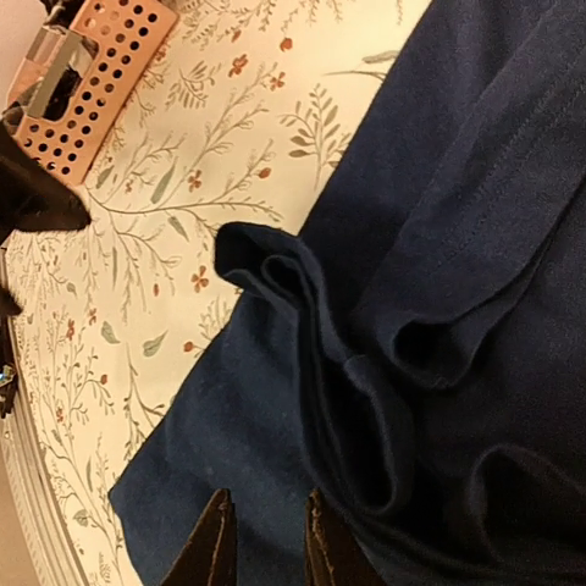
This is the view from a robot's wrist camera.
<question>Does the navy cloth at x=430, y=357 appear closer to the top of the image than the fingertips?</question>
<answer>yes</answer>
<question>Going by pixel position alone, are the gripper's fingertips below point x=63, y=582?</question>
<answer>no</answer>
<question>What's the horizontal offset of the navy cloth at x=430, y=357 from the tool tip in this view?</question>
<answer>1.6 inches to the right</answer>
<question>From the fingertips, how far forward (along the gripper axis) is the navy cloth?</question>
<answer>about 0.8 inches</answer>
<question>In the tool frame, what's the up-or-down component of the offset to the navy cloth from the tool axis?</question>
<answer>1.1 inches up</answer>
